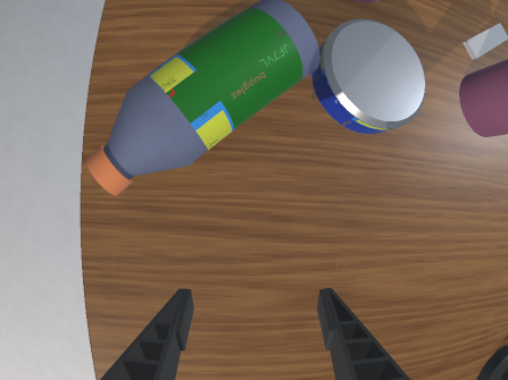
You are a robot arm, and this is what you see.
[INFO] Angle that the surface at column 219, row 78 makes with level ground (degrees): 13
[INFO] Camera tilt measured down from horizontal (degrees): 82
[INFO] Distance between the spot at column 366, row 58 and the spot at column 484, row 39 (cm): 19
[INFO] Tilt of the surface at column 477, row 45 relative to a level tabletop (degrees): 1
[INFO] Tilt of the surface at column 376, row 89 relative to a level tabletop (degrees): 0
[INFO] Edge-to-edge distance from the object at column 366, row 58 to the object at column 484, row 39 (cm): 10
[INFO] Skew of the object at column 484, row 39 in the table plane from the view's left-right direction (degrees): 33
